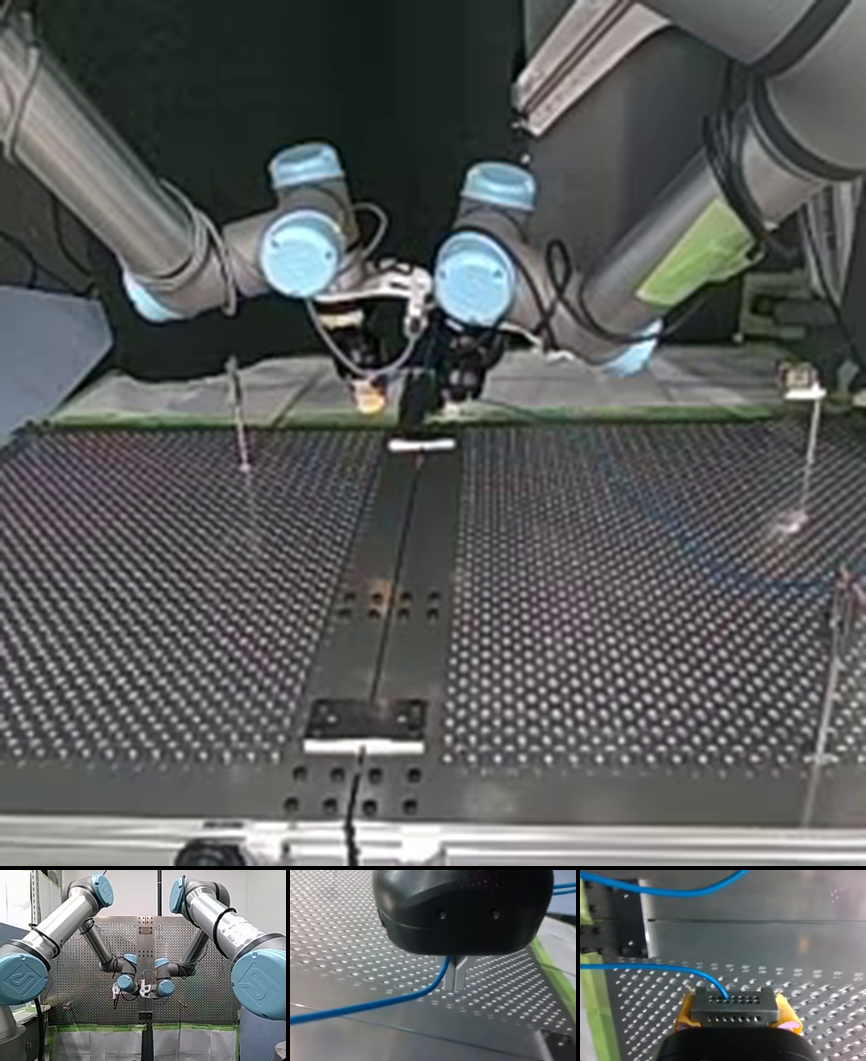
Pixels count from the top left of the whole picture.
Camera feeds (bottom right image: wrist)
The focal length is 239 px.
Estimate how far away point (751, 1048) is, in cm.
7.6
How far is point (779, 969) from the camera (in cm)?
27.2
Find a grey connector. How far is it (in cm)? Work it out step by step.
Position in the image: (733, 1004)
Endpoints: (691, 1006), (777, 1006)
Apparent size = 777 - 691 = 86 px
Real size ≈ 4.1 cm
Depth = focal length · real size / apparent size = 239 · 4.1 / 86 = 11.4 cm
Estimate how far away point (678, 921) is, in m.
0.294
